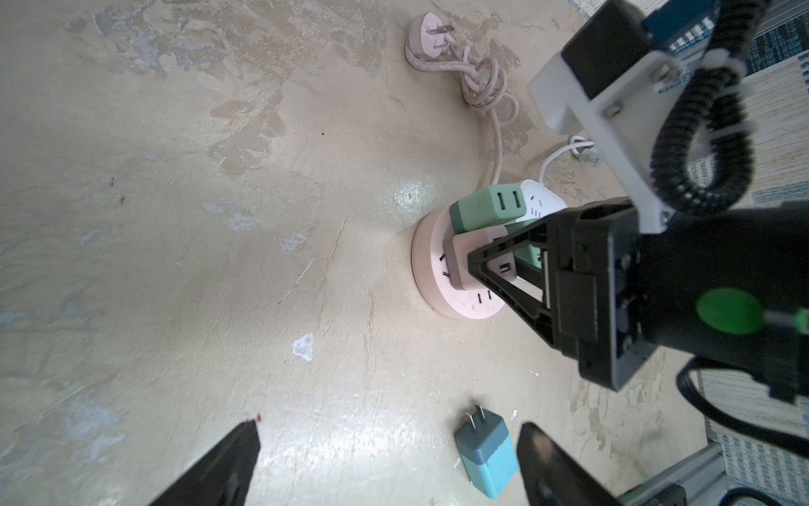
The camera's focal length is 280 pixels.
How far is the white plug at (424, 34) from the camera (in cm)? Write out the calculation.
Physical size: about 3.8 cm
Endpoints: (411, 24), (443, 48)
Size in the image = sqrt((443 - 411)^2 + (48 - 24)^2) = 40 px
Depth = focal length * physical size / size in the image = 280 * 3.8 / 40 = 26.6 cm
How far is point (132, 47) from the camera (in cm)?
17.9
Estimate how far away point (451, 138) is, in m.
0.302
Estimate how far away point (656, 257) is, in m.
0.115
